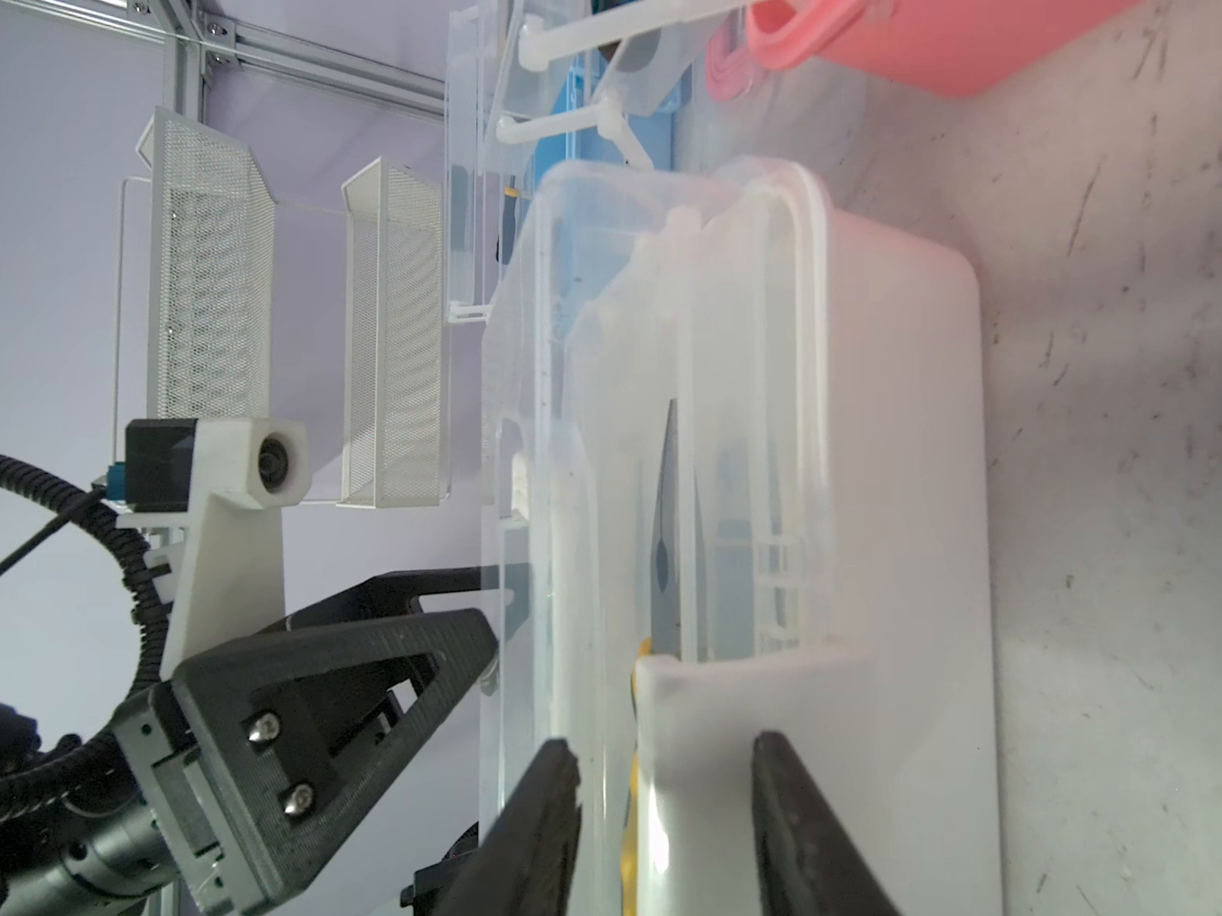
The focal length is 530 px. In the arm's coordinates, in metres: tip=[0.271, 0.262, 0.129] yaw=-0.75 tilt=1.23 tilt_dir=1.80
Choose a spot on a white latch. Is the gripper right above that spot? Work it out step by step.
White latch: at (729, 721)
Where the gripper would land: (661, 768)
Gap right in the picture ≈ 0.009 m
Gap up in the picture ≈ 0.010 m
Picture right, in the arm's axes = (cos(yaw), sin(yaw)) = (cos(-0.75), sin(-0.75)) = (0.732, -0.682)
Picture up, in the arm's axes = (-sin(yaw), cos(yaw)) = (0.682, 0.732)
Move = gap right * picture right + gap up * picture up = 0.009 * (0.732, -0.682) + 0.010 * (0.682, 0.732) = (0.013, 0.001) m
Goal = tip + move = (0.271, 0.262) + (0.013, 0.001) = (0.284, 0.263) m
Distance to move = sqrt(0.013^2 + 0.001^2) = 0.013 m
Lined up (within 0.02 m)? 0.013 < 0.02, so yes
